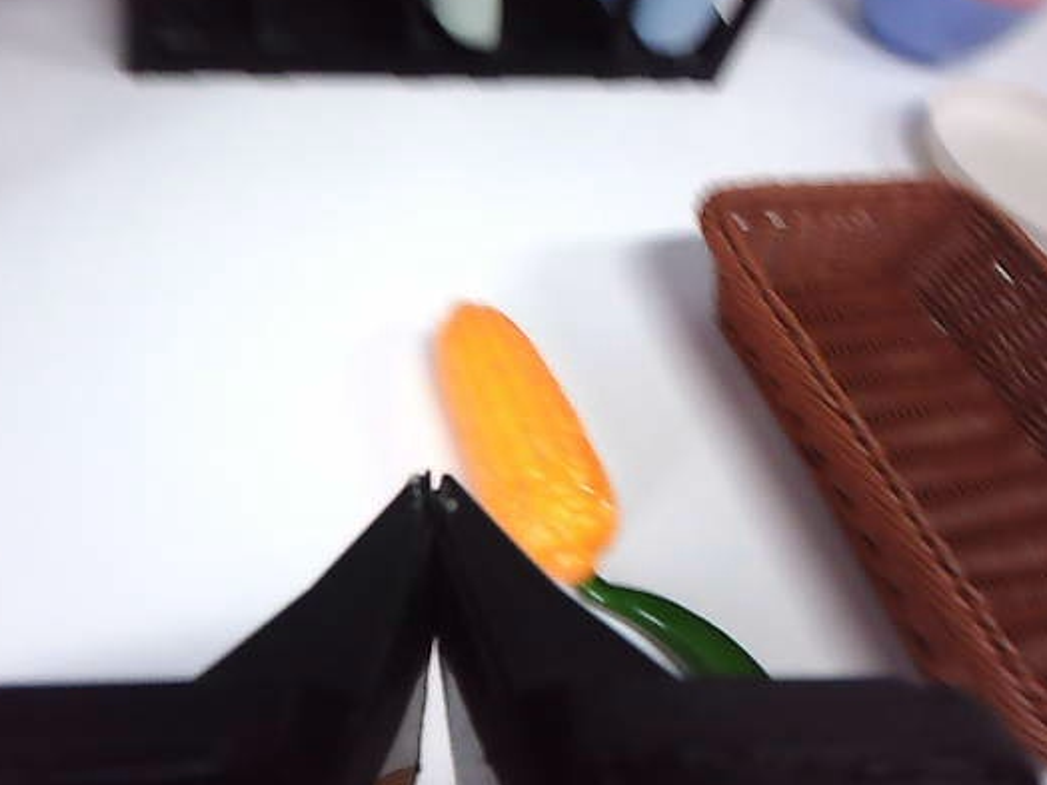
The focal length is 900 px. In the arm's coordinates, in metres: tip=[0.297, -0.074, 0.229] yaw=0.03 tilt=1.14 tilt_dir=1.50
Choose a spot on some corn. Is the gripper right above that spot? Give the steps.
Corn: pixel (522, 434)
Spot straight below the gripper: below the image
Gap right in the image ≈ 0.069 m
Gap up in the image ≈ 0.140 m
Image right, in the arm's axes = (cos(yaw), sin(yaw)) = (cos(0.03), sin(0.03)) = (1.000, 0.030)
Image up, in the arm's axes = (-sin(yaw), cos(yaw)) = (-0.030, 1.000)
Move = gap right × image right + gap up × image up = 0.069 × (1.000, 0.030) + 0.140 × (-0.030, 1.000) = (0.065, 0.142) m
Target = tip + move = (0.297, -0.074) + (0.065, 0.142) = (0.362, 0.068) m
Length of the move = √(0.065² + 0.142²) = 0.156 m
Lined up (within 0.02 m)? 0.156 ≥ 0.02, so no
